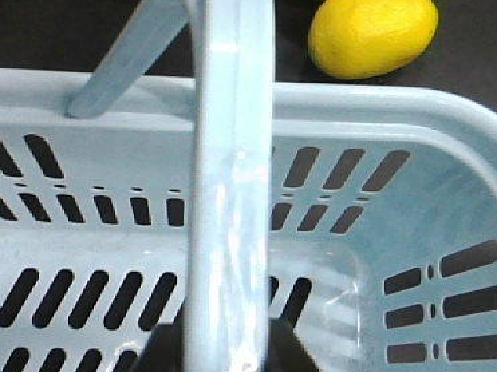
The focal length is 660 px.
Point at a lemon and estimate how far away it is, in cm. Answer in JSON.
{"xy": [374, 26], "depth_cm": 38.2}
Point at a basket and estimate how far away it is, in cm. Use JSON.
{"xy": [2, 244], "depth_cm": 34.6}
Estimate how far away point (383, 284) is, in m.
0.327
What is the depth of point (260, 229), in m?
0.111
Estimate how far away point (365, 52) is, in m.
0.387
